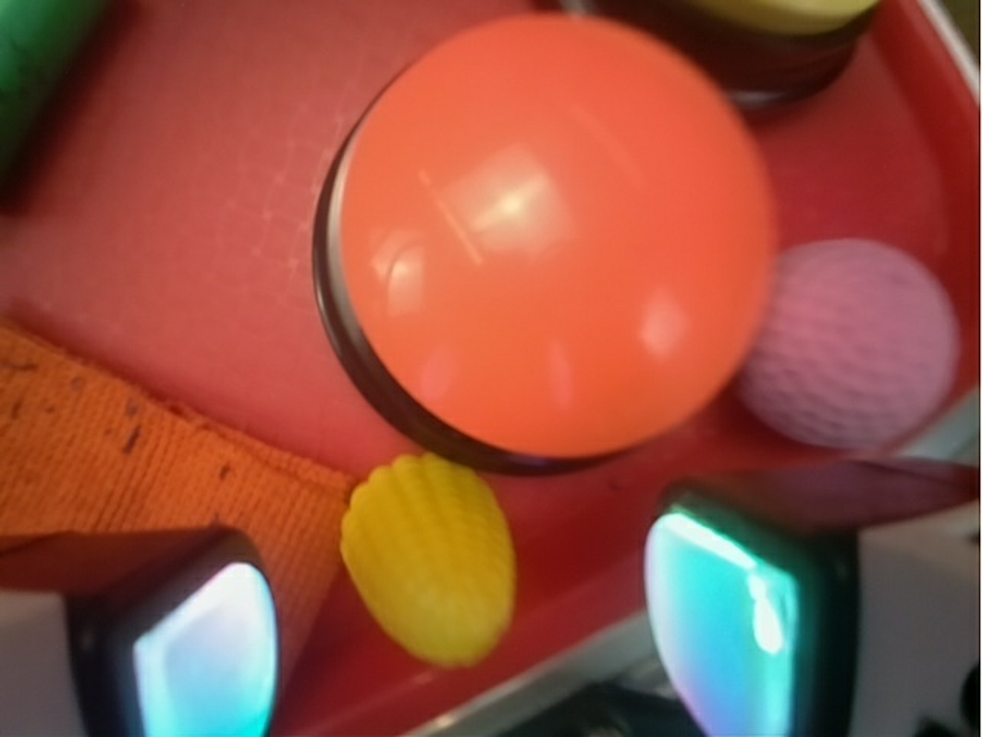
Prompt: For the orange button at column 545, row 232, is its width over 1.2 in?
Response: Yep.

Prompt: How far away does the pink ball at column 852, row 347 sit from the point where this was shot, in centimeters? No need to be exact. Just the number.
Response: 8

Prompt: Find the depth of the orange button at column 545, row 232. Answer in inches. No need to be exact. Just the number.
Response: 3

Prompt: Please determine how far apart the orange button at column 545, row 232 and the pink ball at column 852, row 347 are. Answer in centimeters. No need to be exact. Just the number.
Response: 5

